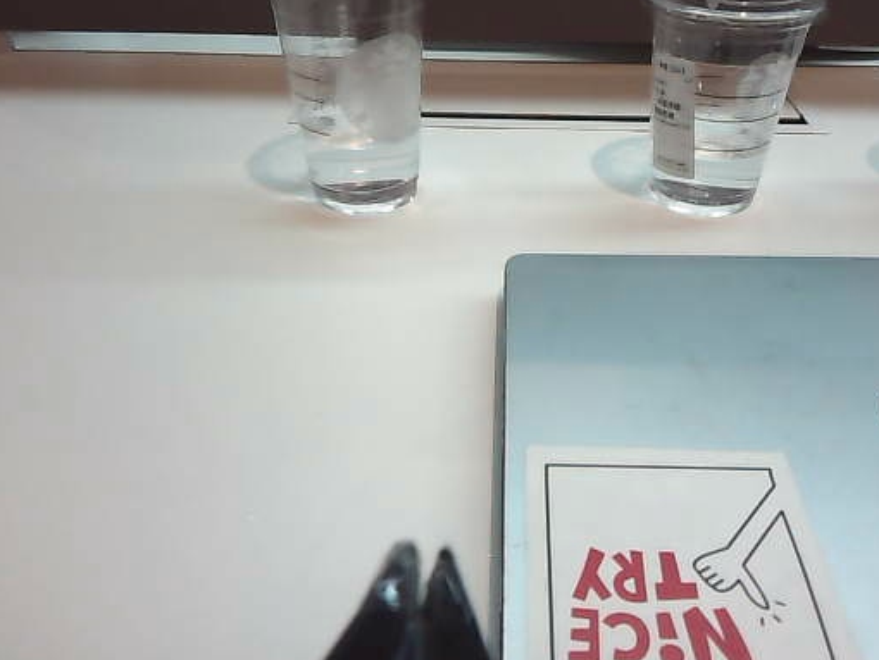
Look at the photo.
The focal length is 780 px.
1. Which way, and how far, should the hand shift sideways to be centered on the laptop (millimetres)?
Best guess: 115 mm right.
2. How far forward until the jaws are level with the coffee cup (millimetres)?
345 mm in the pointing direction.
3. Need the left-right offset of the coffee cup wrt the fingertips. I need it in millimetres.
125 mm right to line up with the coffee cup.
